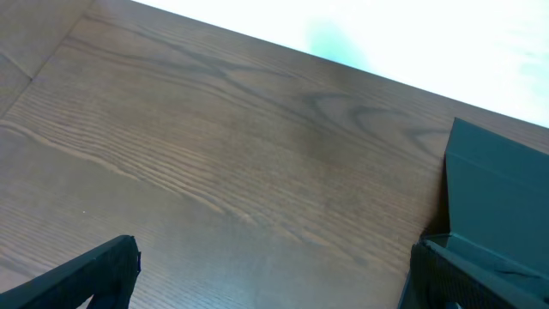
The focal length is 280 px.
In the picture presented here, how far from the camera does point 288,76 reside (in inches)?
21.85

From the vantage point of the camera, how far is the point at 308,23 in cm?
50.1

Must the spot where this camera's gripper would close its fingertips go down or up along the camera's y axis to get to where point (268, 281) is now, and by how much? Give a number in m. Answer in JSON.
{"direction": "down", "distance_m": 0.163}

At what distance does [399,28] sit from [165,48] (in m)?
0.446

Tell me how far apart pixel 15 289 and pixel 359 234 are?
452mm

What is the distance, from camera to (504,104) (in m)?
0.504

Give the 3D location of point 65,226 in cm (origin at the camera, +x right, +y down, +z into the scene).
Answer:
(-34.6, 11.7, 45.2)

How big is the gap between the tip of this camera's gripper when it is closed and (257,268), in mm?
371

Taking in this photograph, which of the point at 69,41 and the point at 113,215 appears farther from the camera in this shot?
the point at 69,41

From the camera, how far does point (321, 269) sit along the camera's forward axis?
1.433 ft

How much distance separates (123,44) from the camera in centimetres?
57.7

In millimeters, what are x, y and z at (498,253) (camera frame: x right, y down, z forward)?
(302, 135, 375)

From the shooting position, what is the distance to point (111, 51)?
570 mm

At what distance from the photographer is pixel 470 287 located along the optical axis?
0.067m

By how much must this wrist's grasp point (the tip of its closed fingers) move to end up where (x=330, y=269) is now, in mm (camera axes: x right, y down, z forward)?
(86, 147, 341)

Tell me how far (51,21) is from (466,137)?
832 millimetres

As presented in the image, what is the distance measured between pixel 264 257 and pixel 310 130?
0.236 meters

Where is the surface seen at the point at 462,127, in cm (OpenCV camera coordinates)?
(35.1, -5.1, 52.0)

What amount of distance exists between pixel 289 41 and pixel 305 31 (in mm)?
52

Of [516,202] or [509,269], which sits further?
[516,202]

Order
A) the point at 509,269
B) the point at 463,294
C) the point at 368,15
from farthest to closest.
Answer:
the point at 368,15 > the point at 509,269 > the point at 463,294

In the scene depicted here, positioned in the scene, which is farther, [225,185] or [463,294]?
[225,185]

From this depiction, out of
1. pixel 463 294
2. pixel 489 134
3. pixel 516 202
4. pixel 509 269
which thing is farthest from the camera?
pixel 489 134

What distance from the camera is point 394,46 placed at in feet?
1.566

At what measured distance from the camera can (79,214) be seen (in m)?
0.458

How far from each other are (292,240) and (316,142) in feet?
0.584

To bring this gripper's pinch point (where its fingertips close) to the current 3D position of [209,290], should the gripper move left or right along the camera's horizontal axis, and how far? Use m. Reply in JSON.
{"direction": "left", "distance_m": 0.101}
